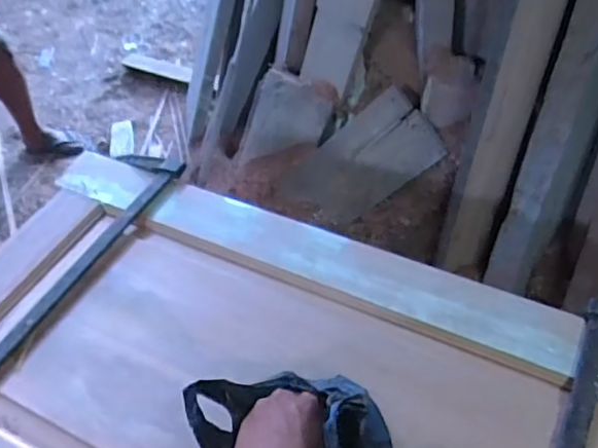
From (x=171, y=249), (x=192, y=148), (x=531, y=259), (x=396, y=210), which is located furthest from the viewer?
(x=192, y=148)

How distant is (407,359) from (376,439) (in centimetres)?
13.3

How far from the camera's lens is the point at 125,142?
2.068m

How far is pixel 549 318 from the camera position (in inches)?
30.19

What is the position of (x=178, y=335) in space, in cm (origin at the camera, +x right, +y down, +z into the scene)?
(-16.7, 15.6, 81.6)

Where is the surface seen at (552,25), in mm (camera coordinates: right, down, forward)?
(466, -367, 1033)

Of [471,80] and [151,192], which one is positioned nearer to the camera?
[151,192]

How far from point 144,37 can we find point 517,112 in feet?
6.114

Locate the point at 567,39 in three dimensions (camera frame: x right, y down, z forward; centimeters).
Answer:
(48.3, -33.3, 100.9)

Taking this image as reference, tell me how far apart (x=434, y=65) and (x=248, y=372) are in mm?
817

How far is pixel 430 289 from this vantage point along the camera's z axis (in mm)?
803

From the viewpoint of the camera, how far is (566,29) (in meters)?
1.011

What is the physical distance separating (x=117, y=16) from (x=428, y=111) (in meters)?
1.878

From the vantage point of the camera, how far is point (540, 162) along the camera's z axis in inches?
42.85

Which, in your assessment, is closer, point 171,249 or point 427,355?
point 427,355

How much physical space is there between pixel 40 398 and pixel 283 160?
80.2 cm

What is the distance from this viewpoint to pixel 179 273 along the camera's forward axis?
89.7cm

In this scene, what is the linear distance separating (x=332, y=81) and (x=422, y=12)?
25.2cm

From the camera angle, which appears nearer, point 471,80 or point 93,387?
point 93,387

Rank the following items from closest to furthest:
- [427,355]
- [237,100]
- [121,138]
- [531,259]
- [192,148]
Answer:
[427,355]
[531,259]
[237,100]
[192,148]
[121,138]

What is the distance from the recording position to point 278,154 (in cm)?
142.5

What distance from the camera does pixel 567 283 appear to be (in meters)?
1.165

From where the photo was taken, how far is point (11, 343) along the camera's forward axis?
0.830 meters
